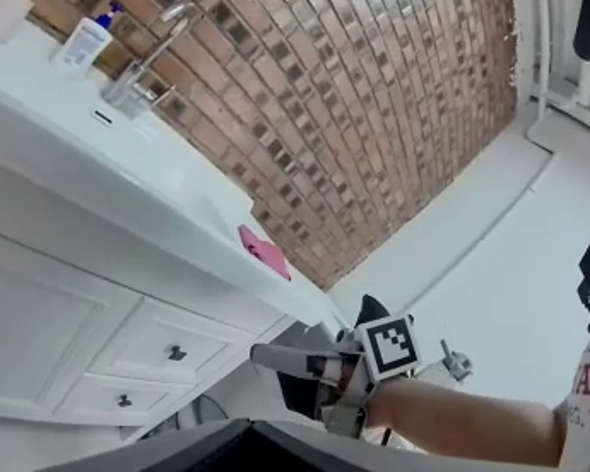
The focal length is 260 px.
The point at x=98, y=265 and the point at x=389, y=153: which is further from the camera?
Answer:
point at x=389, y=153
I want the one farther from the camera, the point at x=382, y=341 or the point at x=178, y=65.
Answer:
point at x=178, y=65
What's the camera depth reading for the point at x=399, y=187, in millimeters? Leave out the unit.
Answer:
1479
